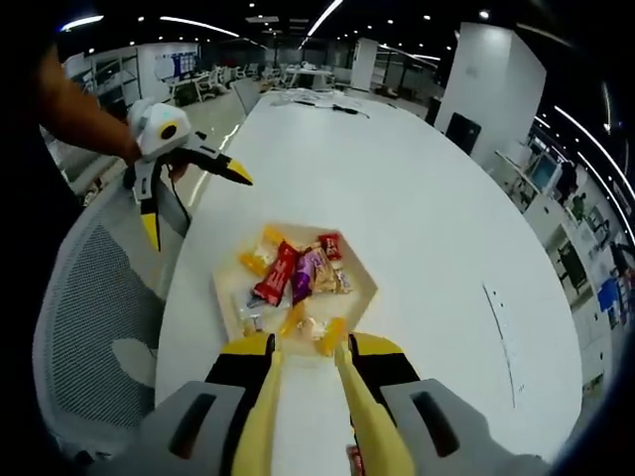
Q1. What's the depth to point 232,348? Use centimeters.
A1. About 8.1 centimeters.

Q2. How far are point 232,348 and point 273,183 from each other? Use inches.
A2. About 16.2 inches.

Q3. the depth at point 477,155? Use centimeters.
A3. About 188.8 centimeters.

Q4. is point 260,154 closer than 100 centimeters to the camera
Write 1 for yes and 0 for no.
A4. 1

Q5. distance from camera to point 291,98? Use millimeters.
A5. About 1027 millimeters.

